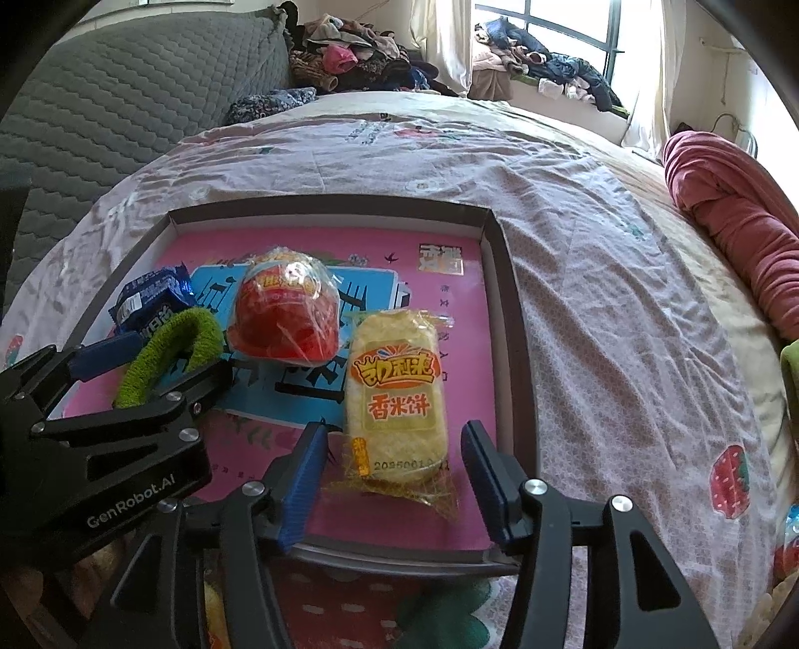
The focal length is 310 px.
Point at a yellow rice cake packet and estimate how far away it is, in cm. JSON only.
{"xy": [397, 395], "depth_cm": 11.8}
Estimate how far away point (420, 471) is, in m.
0.100
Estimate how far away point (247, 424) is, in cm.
13.7
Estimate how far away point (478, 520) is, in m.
0.111
